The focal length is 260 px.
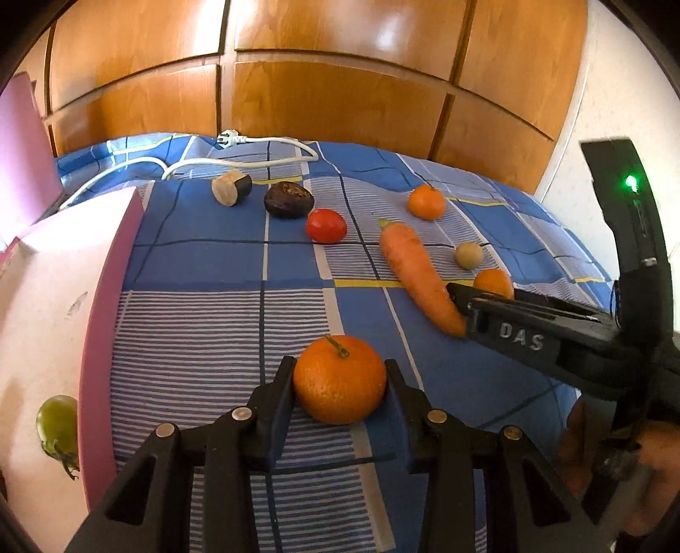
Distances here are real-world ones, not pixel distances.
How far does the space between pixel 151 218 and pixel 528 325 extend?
278 mm

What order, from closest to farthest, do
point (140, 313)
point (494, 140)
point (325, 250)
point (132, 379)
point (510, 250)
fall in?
point (132, 379)
point (140, 313)
point (325, 250)
point (510, 250)
point (494, 140)

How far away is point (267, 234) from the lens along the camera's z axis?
0.197 metres

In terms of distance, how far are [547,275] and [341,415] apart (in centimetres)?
28.3

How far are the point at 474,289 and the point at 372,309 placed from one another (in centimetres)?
6.8

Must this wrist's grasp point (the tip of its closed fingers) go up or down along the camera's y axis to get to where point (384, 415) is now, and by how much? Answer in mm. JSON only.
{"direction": "down", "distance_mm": 20}

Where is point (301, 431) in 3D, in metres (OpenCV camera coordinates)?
(-0.015, 0.058, 0.101)

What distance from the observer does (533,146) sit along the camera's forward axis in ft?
1.393

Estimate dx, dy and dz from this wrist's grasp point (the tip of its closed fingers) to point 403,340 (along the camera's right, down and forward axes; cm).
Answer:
(3.8, -1.0, 1.6)

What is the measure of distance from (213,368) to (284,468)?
0.193ft

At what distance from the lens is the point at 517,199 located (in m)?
0.400

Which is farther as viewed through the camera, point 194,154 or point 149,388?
point 194,154

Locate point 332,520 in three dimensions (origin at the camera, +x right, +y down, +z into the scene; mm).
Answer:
(-2, 88, 75)

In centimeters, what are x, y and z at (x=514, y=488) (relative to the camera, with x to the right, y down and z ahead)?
(4.5, 4.9, 4.1)

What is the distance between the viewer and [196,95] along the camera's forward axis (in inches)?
10.69

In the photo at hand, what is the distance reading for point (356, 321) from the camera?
15.1 cm

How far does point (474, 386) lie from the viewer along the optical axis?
12.8 centimetres

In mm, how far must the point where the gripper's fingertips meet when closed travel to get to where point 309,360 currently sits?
35

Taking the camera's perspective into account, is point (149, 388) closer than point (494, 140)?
Yes

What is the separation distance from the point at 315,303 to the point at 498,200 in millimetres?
371

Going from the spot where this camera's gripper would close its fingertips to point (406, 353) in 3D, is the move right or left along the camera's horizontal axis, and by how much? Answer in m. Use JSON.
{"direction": "right", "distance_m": 0.038}

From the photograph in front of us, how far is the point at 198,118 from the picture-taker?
30.2 centimetres

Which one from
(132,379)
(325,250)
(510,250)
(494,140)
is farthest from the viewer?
(494,140)

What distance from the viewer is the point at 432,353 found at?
0.467 feet

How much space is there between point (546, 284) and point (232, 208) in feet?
1.071

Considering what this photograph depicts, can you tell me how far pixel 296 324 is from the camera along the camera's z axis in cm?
14.3

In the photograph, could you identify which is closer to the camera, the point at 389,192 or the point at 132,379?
the point at 132,379
